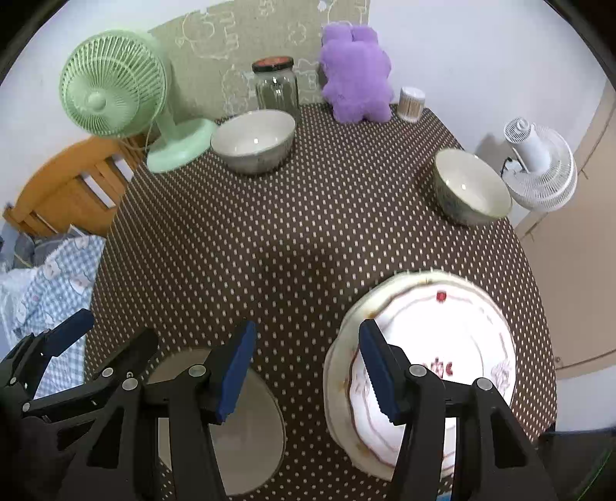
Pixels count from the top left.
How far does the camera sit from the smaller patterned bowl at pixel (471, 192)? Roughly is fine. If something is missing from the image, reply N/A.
28 cm
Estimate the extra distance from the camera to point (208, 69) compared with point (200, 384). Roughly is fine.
27 cm
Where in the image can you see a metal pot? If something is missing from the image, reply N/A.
N/A
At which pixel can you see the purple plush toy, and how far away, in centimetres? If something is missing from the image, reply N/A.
(354, 73), 31 cm
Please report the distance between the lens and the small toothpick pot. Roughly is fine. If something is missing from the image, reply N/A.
36 cm
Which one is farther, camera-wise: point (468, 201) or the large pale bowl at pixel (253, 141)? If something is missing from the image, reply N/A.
the large pale bowl at pixel (253, 141)
